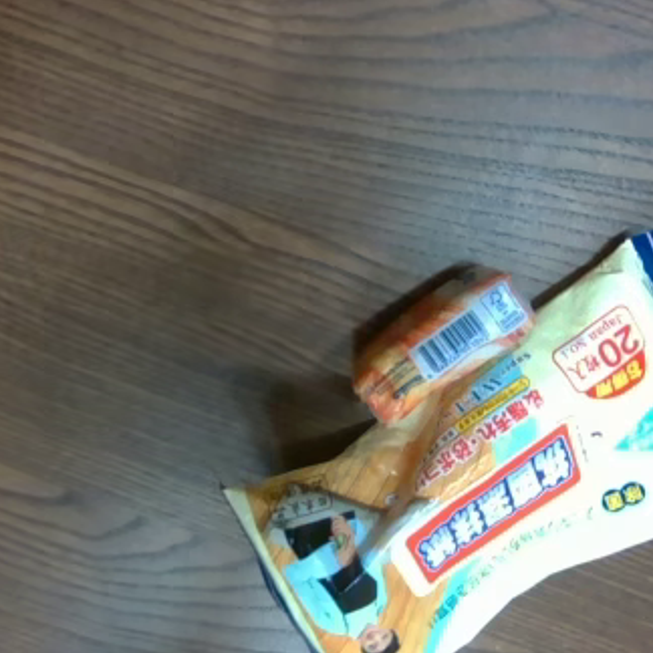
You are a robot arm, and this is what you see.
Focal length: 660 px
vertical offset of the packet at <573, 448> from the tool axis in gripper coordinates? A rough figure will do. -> It's 0.09 meters down in the gripper's frame.
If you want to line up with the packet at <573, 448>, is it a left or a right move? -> From what I can see, right.
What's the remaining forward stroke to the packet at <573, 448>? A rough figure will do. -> 0.16 meters.
